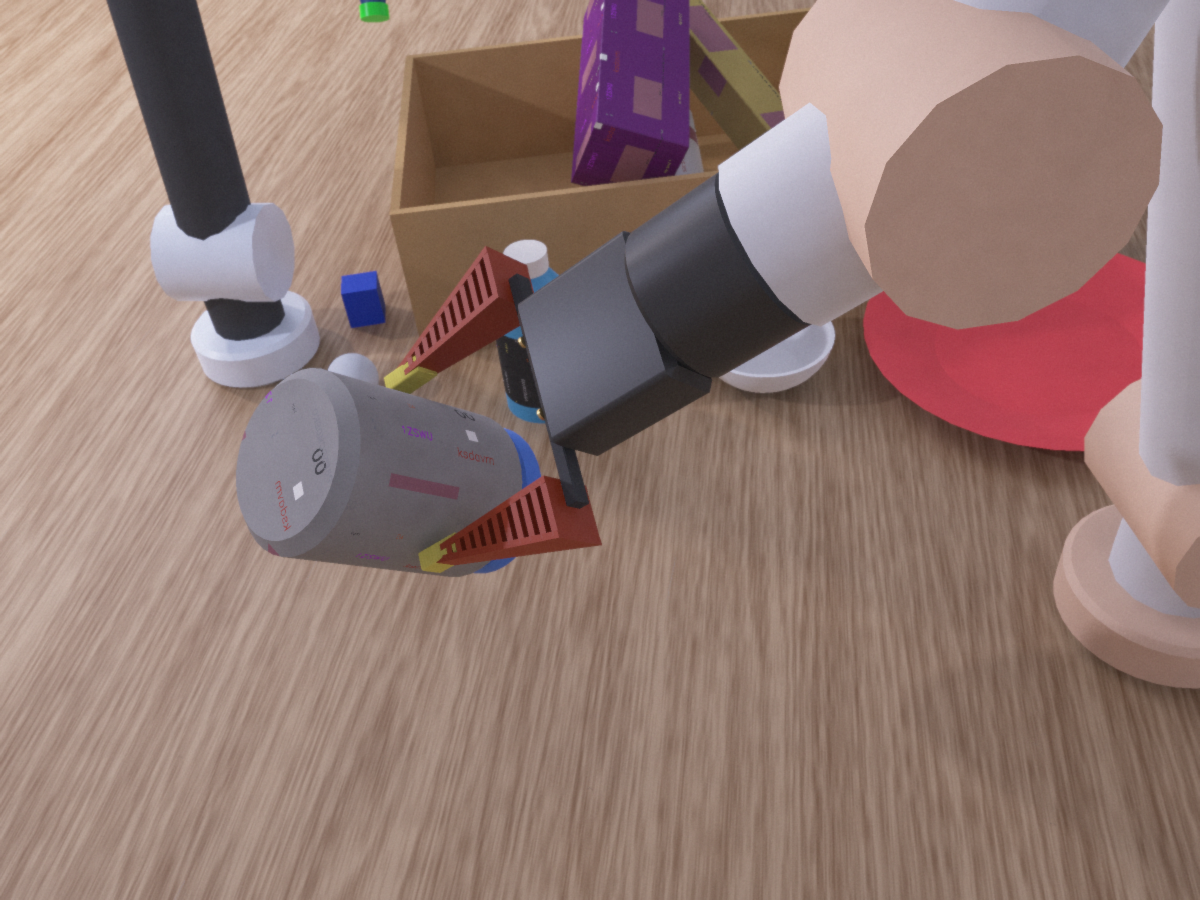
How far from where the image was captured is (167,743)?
2.084 ft

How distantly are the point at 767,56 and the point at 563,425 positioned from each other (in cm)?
77.4

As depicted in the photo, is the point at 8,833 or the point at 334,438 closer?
the point at 334,438

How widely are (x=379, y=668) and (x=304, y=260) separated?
1.610 feet

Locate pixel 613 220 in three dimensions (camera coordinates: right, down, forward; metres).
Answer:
(0.011, -0.179, 0.846)

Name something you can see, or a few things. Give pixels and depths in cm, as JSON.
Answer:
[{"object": "box", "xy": [632, 91], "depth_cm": 83.3}]

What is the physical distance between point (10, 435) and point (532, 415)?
1.375 ft

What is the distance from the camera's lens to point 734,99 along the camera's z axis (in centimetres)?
92.7

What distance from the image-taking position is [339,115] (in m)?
1.238

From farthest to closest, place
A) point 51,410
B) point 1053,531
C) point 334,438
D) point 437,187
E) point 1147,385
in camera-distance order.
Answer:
point 437,187 > point 51,410 > point 1053,531 > point 1147,385 > point 334,438

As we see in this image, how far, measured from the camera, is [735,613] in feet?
2.200

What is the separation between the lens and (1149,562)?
589mm

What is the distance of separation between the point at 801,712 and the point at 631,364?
29.6 cm

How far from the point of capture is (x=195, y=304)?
975 millimetres

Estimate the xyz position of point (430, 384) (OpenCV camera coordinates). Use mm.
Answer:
(-135, -52, 862)

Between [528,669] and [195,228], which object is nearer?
[528,669]

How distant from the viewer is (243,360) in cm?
85.5

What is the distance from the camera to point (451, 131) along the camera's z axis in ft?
3.590
